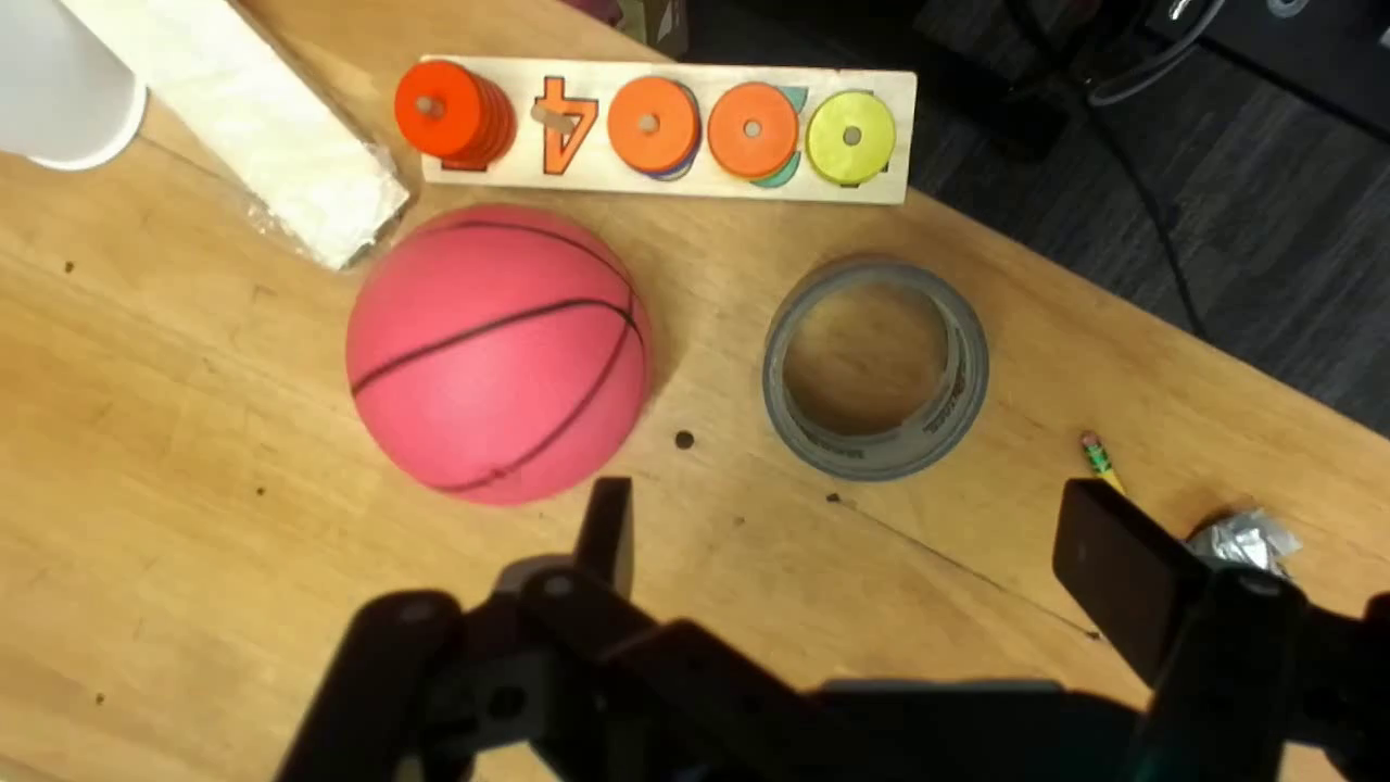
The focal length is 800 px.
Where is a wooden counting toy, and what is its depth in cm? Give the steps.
Position in the image: (668, 130)
Opposite edges: (397, 118), (909, 138)
Apparent span = sqrt((909 - 397)**2 + (138 - 118)**2) = 512 px
True span ~ 20.8 cm
Distance = focal length * true span / apparent span = 800 * 20.8 / 512 = 32.5 cm
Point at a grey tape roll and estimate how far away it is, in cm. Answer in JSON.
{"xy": [874, 369], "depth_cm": 37.3}
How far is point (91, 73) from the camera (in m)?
0.352
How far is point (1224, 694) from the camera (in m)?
0.086
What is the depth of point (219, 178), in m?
0.383
